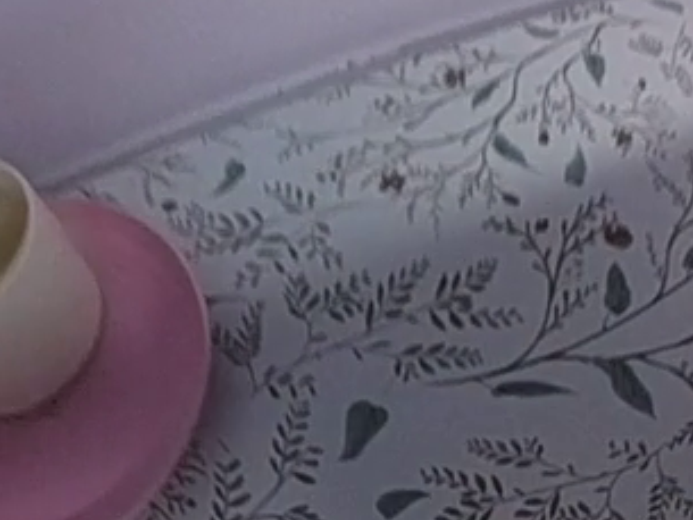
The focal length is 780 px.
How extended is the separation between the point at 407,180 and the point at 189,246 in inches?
4.91

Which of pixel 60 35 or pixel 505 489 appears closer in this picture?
pixel 505 489

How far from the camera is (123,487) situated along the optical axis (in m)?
0.33

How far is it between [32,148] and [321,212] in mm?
179

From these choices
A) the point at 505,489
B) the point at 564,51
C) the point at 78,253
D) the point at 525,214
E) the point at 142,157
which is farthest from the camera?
the point at 564,51

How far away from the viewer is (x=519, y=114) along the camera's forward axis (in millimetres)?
452

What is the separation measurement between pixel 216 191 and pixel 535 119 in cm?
19.1

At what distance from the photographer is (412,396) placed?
358 mm

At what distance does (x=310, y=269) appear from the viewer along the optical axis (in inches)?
15.72

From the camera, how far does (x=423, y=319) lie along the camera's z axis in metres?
0.38

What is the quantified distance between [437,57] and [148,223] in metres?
0.21

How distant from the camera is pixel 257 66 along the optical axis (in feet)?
1.53

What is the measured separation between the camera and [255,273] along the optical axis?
0.40 metres

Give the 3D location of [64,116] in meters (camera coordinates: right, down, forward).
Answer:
(-0.165, -0.083, 0.429)

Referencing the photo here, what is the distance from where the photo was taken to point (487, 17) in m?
0.50

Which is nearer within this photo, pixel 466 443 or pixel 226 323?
pixel 466 443

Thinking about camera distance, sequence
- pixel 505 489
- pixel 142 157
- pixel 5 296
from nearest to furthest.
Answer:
pixel 5 296, pixel 505 489, pixel 142 157

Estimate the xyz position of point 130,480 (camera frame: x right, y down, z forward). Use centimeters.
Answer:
(-9.8, 9.7, 32.8)

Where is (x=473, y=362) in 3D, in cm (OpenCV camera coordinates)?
(6.1, 4.9, 36.5)

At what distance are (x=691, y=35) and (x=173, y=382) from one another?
409 mm

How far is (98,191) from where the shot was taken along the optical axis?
43.6 centimetres

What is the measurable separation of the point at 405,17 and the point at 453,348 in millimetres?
231

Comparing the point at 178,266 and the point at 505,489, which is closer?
the point at 505,489
